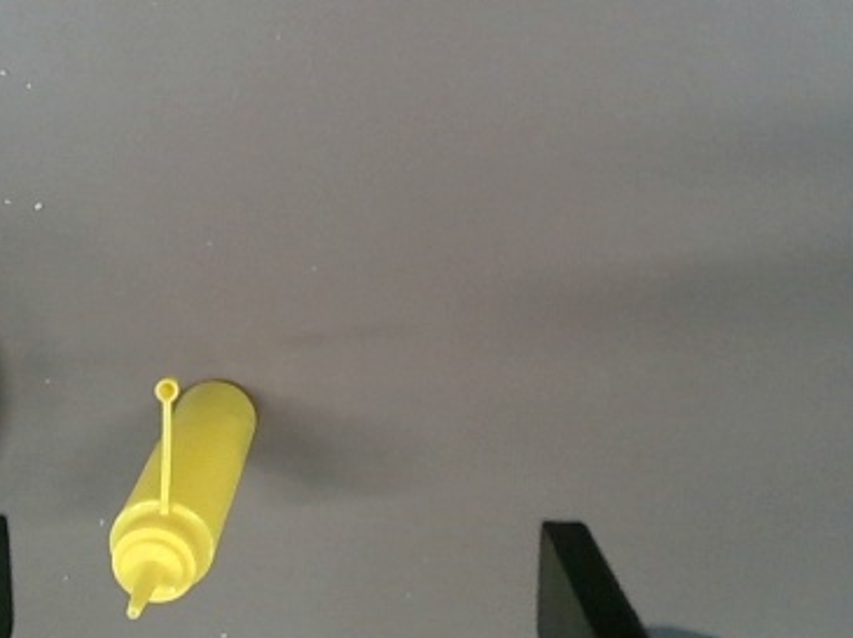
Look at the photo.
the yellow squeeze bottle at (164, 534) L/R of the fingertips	left
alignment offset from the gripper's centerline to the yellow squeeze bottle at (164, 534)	40 millimetres to the left / 44 millimetres down
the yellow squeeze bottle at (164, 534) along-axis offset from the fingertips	92 millimetres
